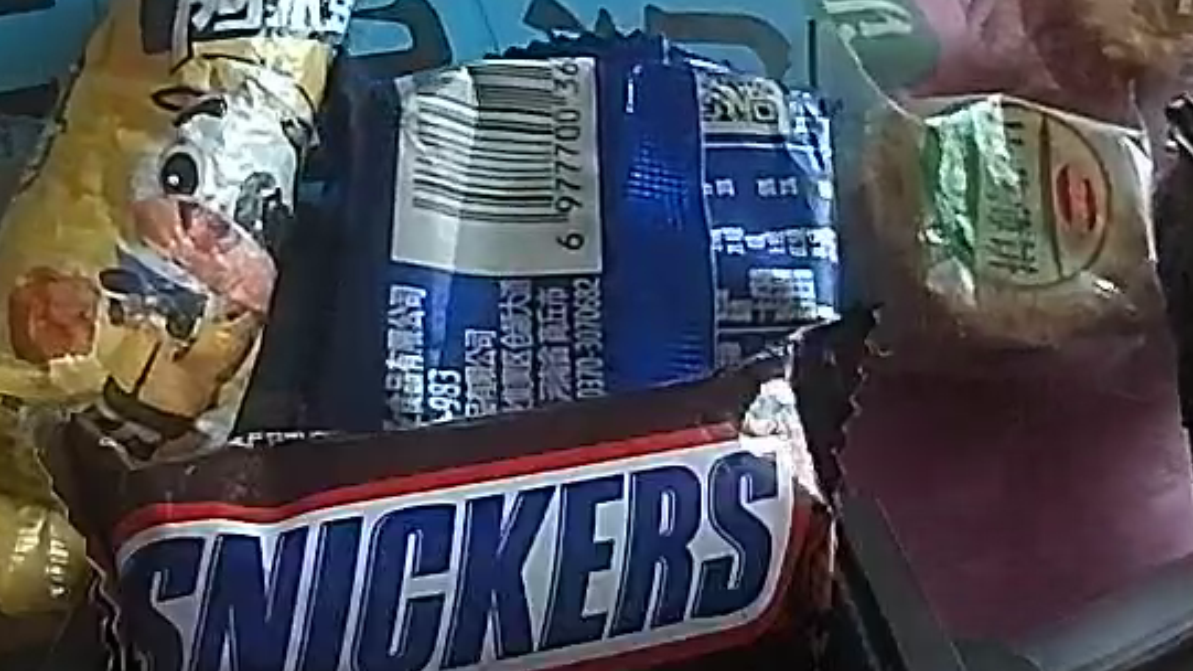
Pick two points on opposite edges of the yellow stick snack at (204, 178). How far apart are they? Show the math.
True size ~ 2.5 cm
Opposite edges: (58, 110), (292, 220)
Apparent size = sqrt((292 - 58)**2 + (220 - 110)**2) = 259 px
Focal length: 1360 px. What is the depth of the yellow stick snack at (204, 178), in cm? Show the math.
Depth = focal length * true size / apparent size = 1360 * 2.5 / 259 = 13.1 cm
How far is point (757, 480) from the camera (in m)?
0.10
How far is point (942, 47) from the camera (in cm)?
19.8
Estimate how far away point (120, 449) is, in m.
0.10
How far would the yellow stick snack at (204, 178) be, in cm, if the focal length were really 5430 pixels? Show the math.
Depth = focal length * true size / apparent size = 5430 * 2.5 / 259 = 52.4 cm
